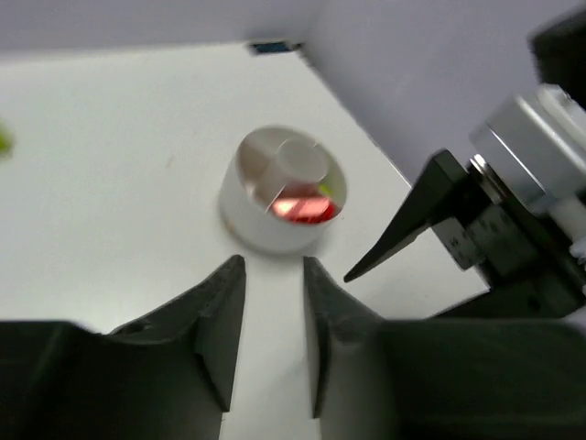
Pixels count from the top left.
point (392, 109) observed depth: 70.3 centimeters
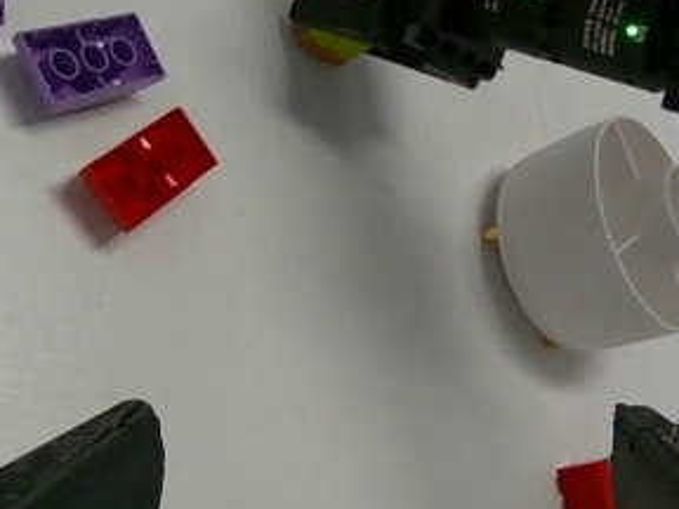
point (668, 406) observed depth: 74.7 centimeters
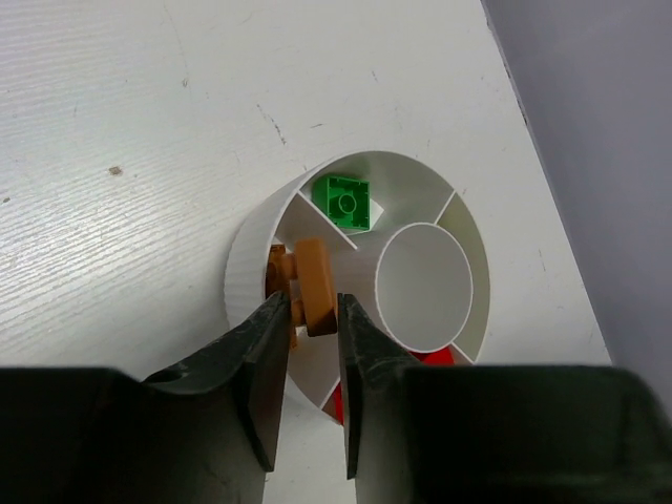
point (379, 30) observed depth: 34.7 centimeters
